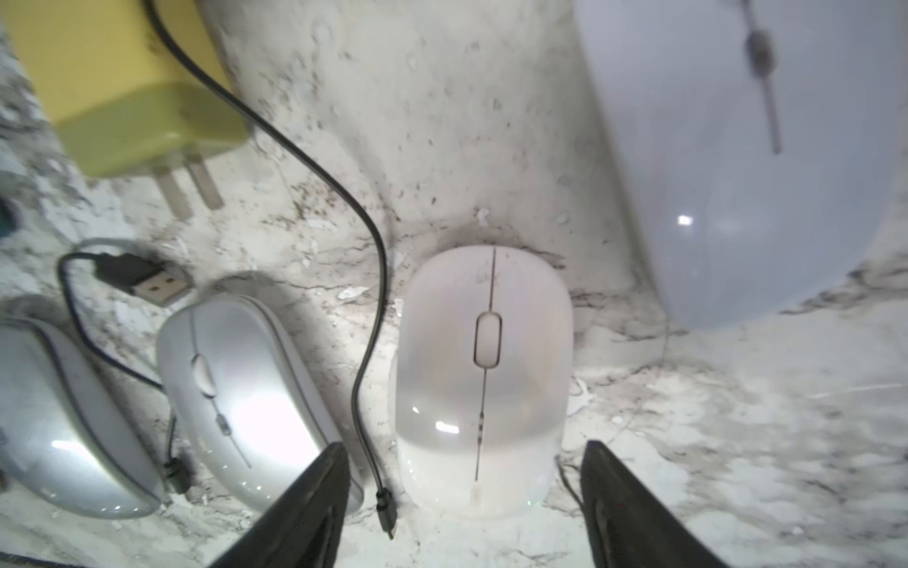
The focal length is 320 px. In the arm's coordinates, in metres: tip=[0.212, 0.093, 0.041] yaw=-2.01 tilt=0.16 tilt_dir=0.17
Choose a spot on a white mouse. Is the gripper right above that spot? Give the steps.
White mouse: at (483, 379)
Going straight down, the gripper lands at: (460, 443)
Offset right in the image ≈ 0.007 m
Offset up in the image ≈ 0.021 m
Image right, in the arm's axes = (cos(yaw), sin(yaw)) = (cos(-2.01), sin(-2.01)) = (-0.425, -0.905)
Image up, in the arm's axes = (-sin(yaw), cos(yaw)) = (0.905, -0.425)
Move = offset right × image right + offset up × image up = 0.007 × (-0.425, -0.905) + 0.021 × (0.905, -0.425) = (0.016, -0.015) m
Goal = tip + move = (0.212, 0.093) + (0.016, -0.015) = (0.228, 0.078) m
Distance to move = √(0.016² + (-0.015)²) = 0.022 m
Lined up (within 0.02 m)? 0.022 ≥ 0.02, so no
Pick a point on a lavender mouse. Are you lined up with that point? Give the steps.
Lavender mouse: at (736, 171)
Going straight down, the gripper lands at: (460, 443)
Offset right in the image ≈ 0.064 m
Offset up in the image ≈ 0.079 m
Image right, in the arm's axes = (cos(yaw), sin(yaw)) = (cos(-2.01), sin(-2.01)) = (-0.425, -0.905)
Image up, in the arm's axes = (-sin(yaw), cos(yaw)) = (0.905, -0.425)
Move = offset right × image right + offset up × image up = 0.064 × (-0.425, -0.905) + 0.079 × (0.905, -0.425) = (0.044, -0.091) m
Goal = tip + move = (0.212, 0.093) + (0.044, -0.091) = (0.256, 0.002) m
Distance to move = √(0.044² + (-0.091)²) = 0.101 m
Lined up (within 0.02 m)? 0.101 ≥ 0.02, so no
